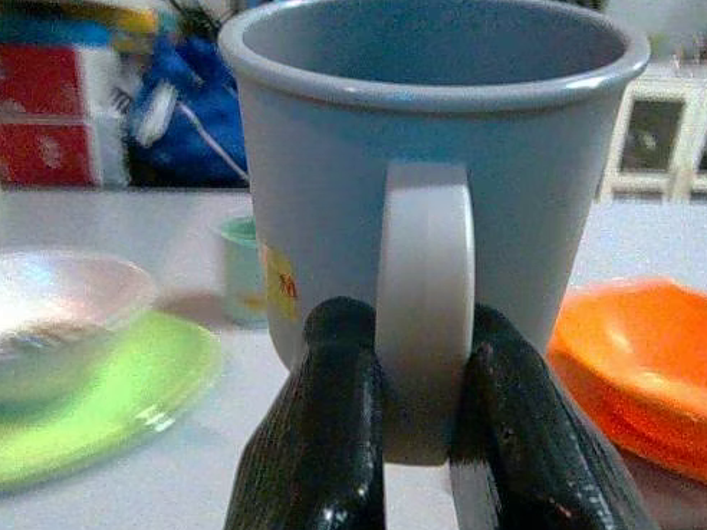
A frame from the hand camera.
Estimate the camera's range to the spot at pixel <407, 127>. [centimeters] 8.3 cm
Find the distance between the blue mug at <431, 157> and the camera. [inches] 3.4 in
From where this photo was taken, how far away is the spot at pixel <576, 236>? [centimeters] 11.3 cm
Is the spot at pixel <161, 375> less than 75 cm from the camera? yes
